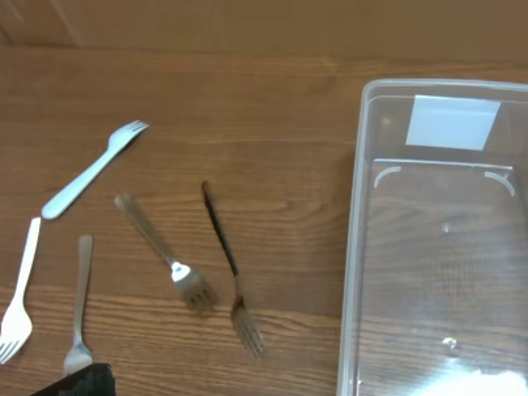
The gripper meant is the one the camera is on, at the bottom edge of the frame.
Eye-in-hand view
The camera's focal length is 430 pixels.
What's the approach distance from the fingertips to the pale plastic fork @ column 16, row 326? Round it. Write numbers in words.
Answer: Twenty-three centimetres.
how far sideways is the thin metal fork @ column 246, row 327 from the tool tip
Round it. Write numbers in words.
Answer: Left seven centimetres.
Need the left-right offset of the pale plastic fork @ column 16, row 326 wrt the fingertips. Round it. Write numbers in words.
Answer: Left twenty-eight centimetres.
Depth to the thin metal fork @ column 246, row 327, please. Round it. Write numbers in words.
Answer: Thirty-seven centimetres.
